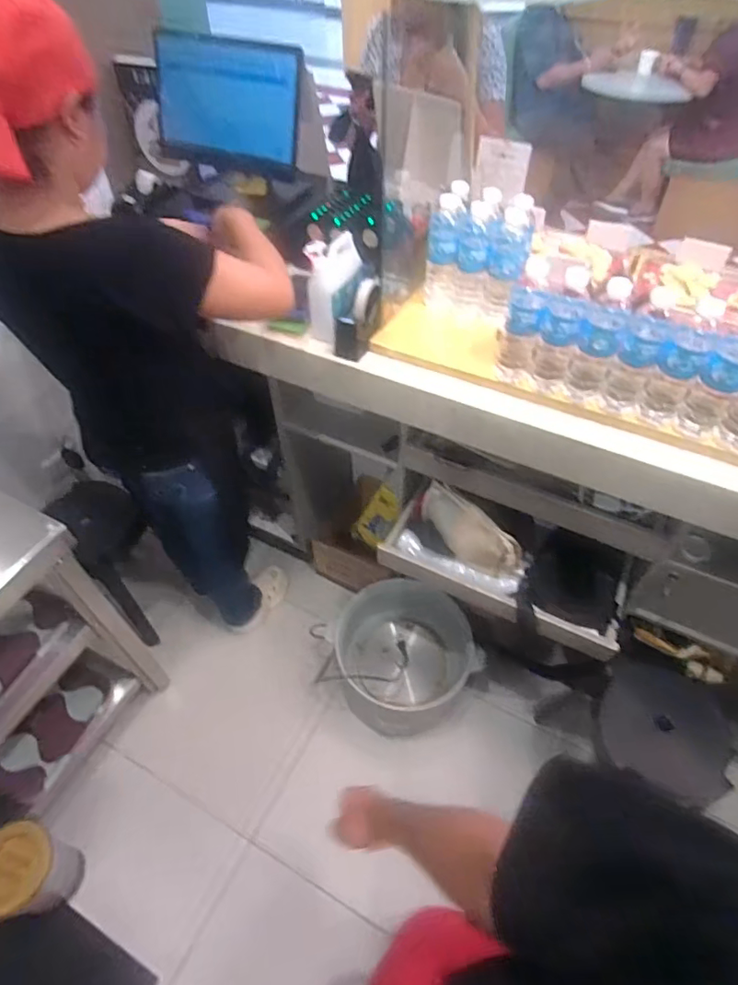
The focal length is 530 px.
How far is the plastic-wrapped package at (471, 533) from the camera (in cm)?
118.7
